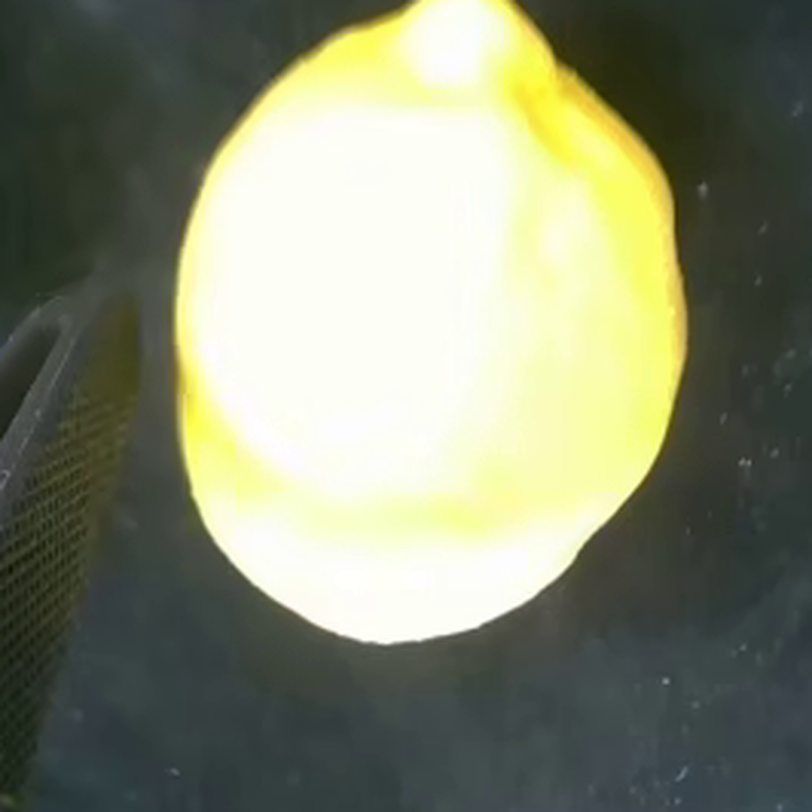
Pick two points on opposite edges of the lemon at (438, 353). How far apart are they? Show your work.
Real size ≈ 6.0 cm
Edges: (232, 128), (597, 526)
Apparent size = √((597 - 232)² + (526 - 128)²) = 540 px
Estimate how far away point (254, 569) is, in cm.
12.3
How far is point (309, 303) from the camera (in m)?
0.101
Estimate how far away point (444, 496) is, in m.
0.106
